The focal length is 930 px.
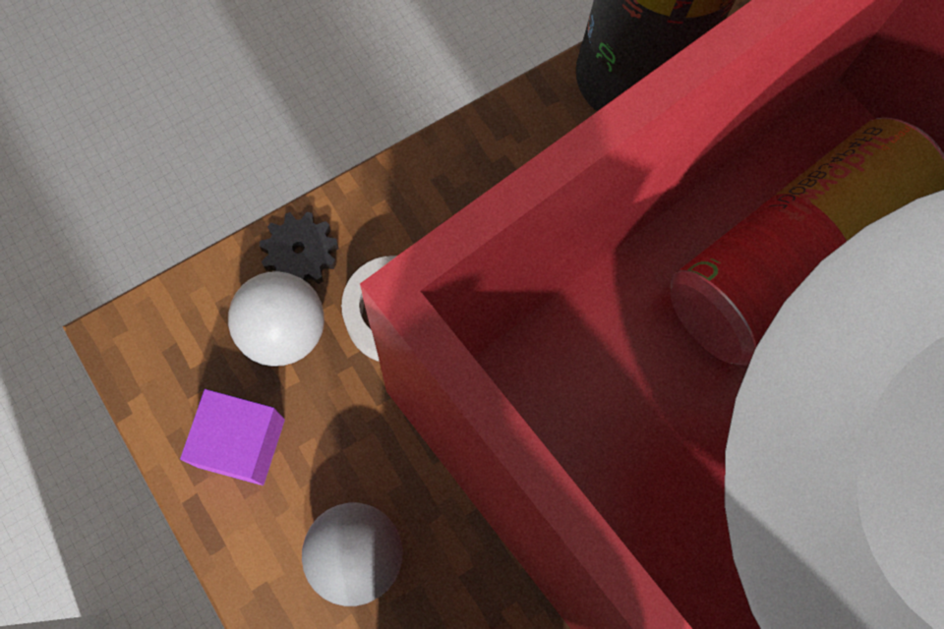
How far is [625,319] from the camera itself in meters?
0.45

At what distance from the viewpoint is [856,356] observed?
307mm

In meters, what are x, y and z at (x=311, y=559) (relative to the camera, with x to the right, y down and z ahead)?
(-0.066, 0.101, 0.385)

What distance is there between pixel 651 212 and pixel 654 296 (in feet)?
0.14

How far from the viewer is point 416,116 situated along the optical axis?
1.50m

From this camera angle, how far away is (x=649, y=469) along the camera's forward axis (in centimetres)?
43.3

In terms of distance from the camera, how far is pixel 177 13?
1535 millimetres

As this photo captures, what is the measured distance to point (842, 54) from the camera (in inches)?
17.17

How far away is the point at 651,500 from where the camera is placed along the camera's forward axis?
429 millimetres

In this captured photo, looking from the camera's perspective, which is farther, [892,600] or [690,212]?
[690,212]

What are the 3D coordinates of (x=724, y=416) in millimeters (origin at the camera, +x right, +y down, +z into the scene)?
(119, 48, 442)

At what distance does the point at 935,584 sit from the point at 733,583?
127 mm

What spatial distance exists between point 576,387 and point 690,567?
9.6 centimetres

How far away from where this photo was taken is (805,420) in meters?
0.31

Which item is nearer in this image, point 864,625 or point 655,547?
point 864,625

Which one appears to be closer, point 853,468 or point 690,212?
point 853,468

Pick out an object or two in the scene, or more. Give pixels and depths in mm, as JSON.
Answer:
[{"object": "ball", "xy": [352, 554], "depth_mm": 379}, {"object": "gear", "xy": [296, 239], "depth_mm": 452}]

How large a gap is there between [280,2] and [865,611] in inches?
57.38
